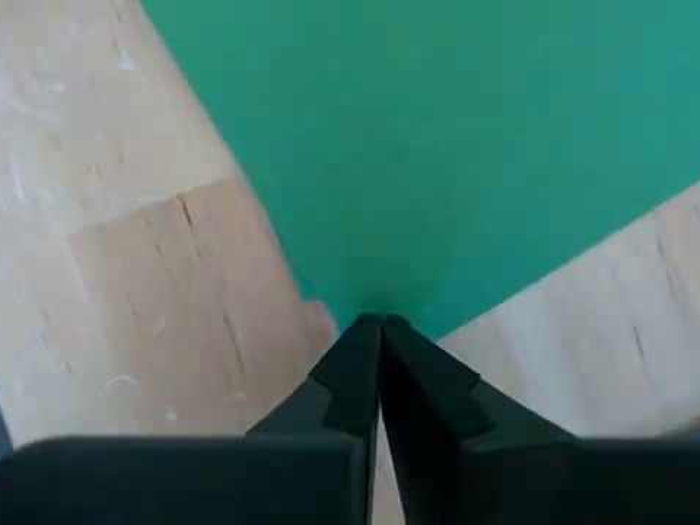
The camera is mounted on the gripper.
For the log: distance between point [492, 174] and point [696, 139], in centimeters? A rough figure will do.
About 4 centimeters, straight-line.
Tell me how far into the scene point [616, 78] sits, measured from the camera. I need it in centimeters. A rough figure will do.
Approximately 10 centimeters.
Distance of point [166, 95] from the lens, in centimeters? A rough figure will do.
10 centimeters.
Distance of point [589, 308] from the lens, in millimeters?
About 100 millimeters from the camera.
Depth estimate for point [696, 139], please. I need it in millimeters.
Point [696, 139] sits about 100 millimeters away.
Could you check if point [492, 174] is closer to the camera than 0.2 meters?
yes
